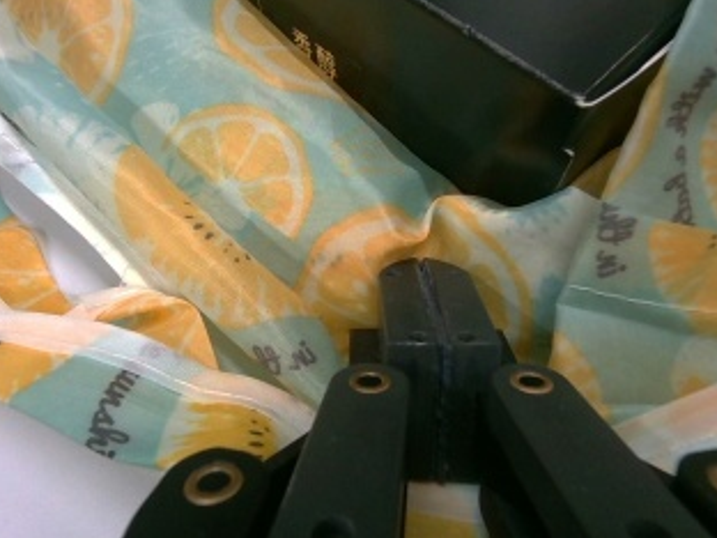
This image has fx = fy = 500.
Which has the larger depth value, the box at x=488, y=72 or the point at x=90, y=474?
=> The point at x=90, y=474
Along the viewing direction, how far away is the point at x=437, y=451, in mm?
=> Approx. 76 millimeters
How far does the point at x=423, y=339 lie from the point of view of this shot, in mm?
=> Approx. 75 millimeters
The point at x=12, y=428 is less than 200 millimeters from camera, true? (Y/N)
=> Y
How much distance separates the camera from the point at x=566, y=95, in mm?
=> Approx. 78 millimeters
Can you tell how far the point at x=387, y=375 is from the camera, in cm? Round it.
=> Approx. 7 centimeters
